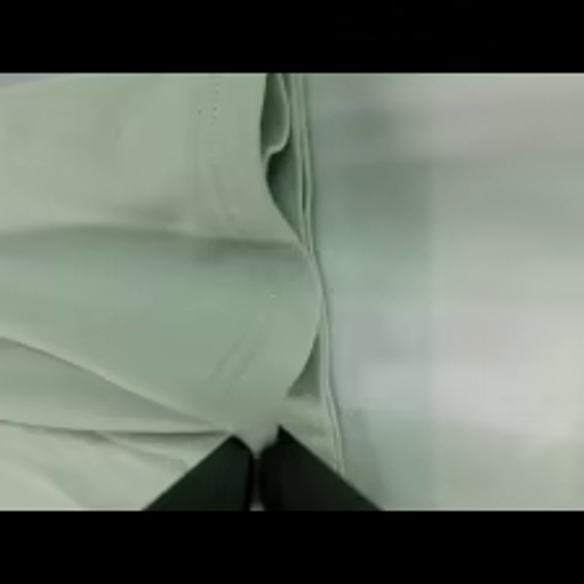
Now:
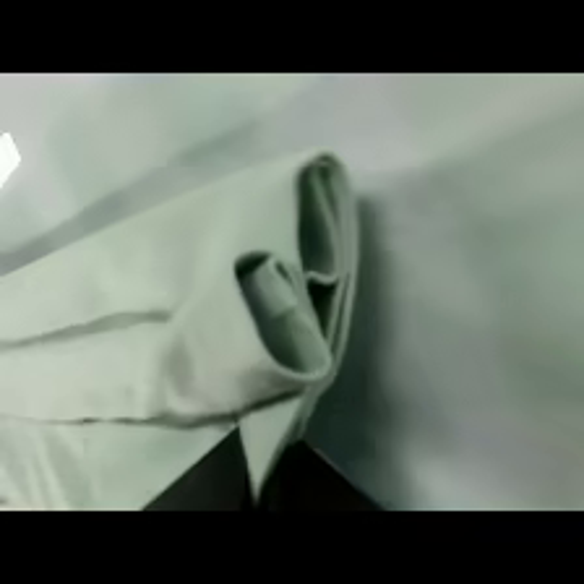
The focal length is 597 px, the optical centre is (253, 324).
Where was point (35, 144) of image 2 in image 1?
out of view
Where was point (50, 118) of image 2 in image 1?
out of view
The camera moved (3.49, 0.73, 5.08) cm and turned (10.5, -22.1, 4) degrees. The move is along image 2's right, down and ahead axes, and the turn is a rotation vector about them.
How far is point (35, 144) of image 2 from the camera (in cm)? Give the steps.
In image 1: out of view, so can't triangulate
Depth: about 26.2 cm
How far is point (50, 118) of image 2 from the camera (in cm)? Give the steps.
In image 1: out of view, so can't triangulate
Depth: about 24.5 cm
